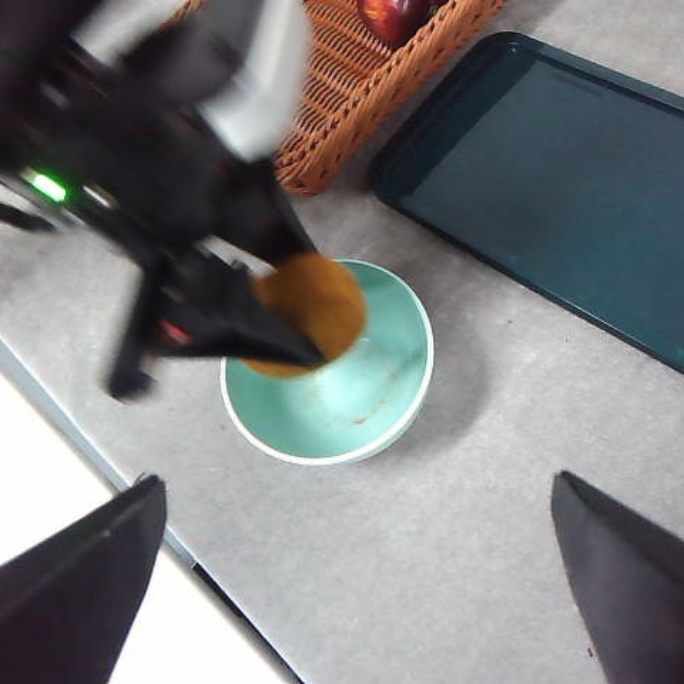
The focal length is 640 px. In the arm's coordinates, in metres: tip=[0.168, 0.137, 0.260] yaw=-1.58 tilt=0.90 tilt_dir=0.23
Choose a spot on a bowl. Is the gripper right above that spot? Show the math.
Bowl: at (342, 412)
Where the gripper would land: (485, 616)
Gap right in the picture ≈ -0.076 m
Gap up in the picture ≈ 0.113 m
Picture right, in the arm's axes = (cos(yaw), sin(yaw)) = (cos(-1.58), sin(-1.58)) = (-0.009, -1.000)
Picture up, in the arm's axes = (-sin(yaw), cos(yaw)) = (1.000, -0.009)
Move = gap right × picture right + gap up × picture up = -0.076 × (-0.009, -1.000) + 0.113 × (1.000, -0.009) = (0.114, 0.075) m
Target = tip + move = (0.168, 0.137) + (0.114, 0.075) = (0.282, 0.212) m
Distance to move = √(0.114² + 0.075²) = 0.136 m
Lined up (within 0.02 m)? 0.136 ≥ 0.02, so no
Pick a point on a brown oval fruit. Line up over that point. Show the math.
Brown oval fruit: at (314, 292)
Where the gripper would land: (485, 616)
Gap right in the picture ≈ -0.052 m
Gap up in the picture ≈ 0.121 m
Picture right, in the arm's axes = (cos(yaw), sin(yaw)) = (cos(-1.58), sin(-1.58)) = (-0.009, -1.000)
Picture up, in the arm's axes = (-sin(yaw), cos(yaw)) = (1.000, -0.009)
Move = gap right × picture right + gap up × picture up = -0.052 × (-0.009, -1.000) + 0.121 × (1.000, -0.009) = (0.121, 0.051) m
Target = tip + move = (0.168, 0.137) + (0.121, 0.051) = (0.289, 0.188) m
Distance to move = √(0.121² + 0.051²) = 0.131 m
Lined up to begin with (within 0.02 m)? 0.131 ≥ 0.02, so no
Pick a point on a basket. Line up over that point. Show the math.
Basket: at (358, 100)
Where the gripper would land: (485, 616)
Gap right in the picture ≈ -0.049 m
Gap up in the picture ≈ 0.295 m
Picture right, in the arm's axes = (cos(yaw), sin(yaw)) = (cos(-1.58), sin(-1.58)) = (-0.009, -1.000)
Picture up, in the arm's axes = (-sin(yaw), cos(yaw)) = (1.000, -0.009)
Move = gap right × picture right + gap up × picture up = -0.049 × (-0.009, -1.000) + 0.295 × (1.000, -0.009) = (0.295, 0.046) m
Target = tip + move = (0.168, 0.137) + (0.295, 0.046) = (0.463, 0.183) m
Distance to move = √(0.295² + 0.046²) = 0.299 m
Lined up to begin with (within 0.02 m)? 0.299 ≥ 0.02, so no
